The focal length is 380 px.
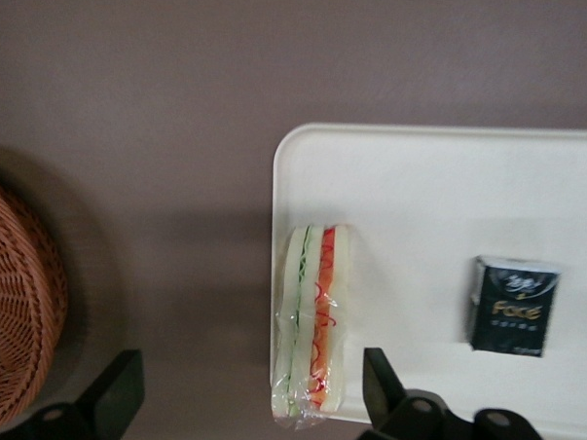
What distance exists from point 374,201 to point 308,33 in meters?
0.142

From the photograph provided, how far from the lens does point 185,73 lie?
321mm

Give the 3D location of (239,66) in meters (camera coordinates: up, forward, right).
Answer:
(0.126, 0.312, -0.044)

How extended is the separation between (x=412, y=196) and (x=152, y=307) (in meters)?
0.266

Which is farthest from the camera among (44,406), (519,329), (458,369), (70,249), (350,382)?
(44,406)

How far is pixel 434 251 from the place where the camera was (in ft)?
1.018

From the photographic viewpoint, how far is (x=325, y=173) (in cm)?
31.4

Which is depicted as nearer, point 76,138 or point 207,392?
point 76,138

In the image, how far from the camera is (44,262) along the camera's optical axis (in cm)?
32.5

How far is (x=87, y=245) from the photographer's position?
14.57 inches

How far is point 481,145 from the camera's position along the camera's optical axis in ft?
0.947

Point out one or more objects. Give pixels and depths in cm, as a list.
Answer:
- tray [423, 175]: 30.1 cm
- sandwich [311, 324]: 27.3 cm
- small black packet [512, 307]: 27.8 cm

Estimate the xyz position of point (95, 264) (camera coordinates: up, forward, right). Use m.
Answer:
(-0.044, 0.372, -0.195)

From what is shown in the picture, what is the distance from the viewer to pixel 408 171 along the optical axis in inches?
11.90

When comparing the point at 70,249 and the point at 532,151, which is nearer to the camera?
the point at 532,151

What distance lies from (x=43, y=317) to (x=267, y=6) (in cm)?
31.8

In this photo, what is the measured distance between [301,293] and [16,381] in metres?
0.317

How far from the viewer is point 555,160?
0.281 m
